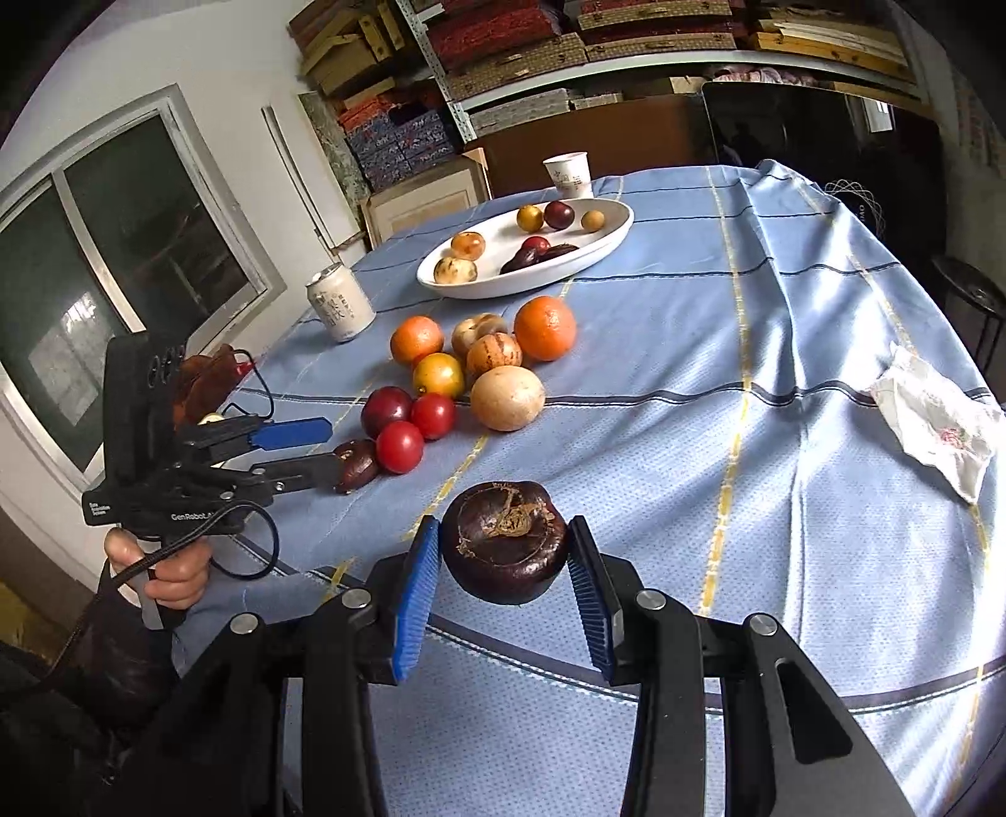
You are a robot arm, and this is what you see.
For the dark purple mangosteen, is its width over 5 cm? No.
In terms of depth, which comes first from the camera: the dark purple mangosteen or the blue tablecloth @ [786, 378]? dark purple mangosteen
